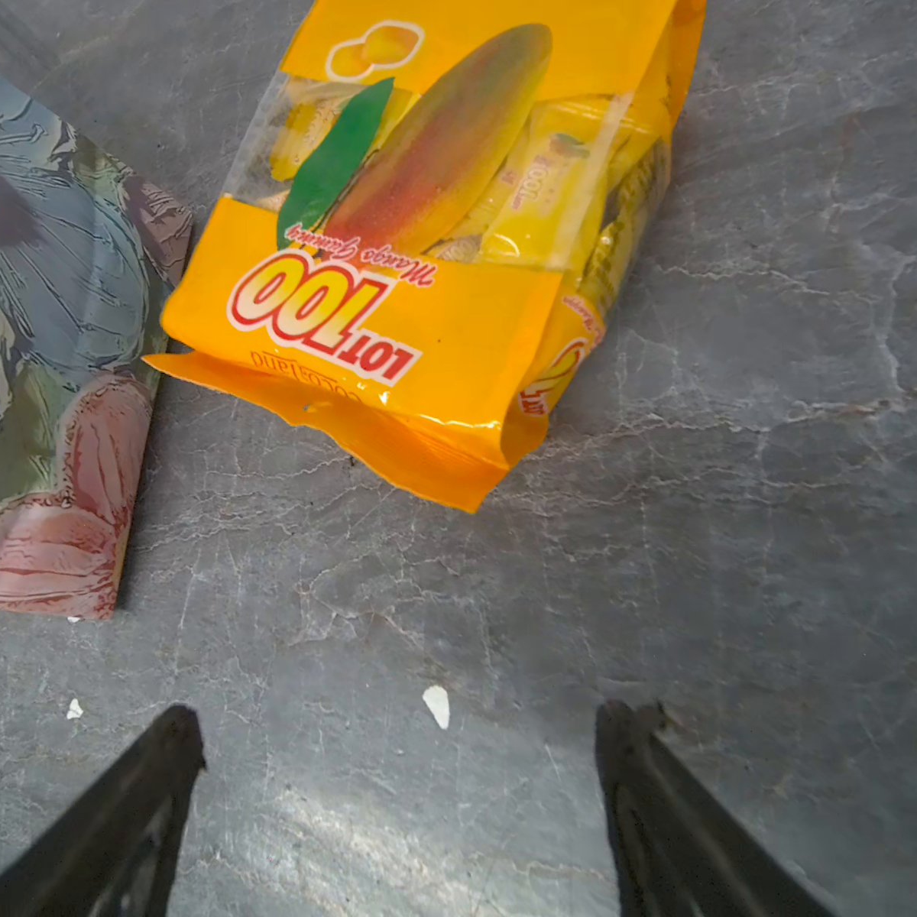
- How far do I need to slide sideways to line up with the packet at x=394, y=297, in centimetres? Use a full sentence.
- Measured sideways from the fingers, the position of the packet is 0.3 cm right.
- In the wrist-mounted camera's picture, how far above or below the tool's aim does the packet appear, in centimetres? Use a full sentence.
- The up/down offset of the packet from the tool axis, in the gripper's frame, is 5.4 cm up.
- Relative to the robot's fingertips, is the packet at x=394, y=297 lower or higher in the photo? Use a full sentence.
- The packet at x=394, y=297 is higher in the photo.
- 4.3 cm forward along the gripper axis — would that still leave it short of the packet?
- yes
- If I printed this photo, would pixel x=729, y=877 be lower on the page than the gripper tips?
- Yes.
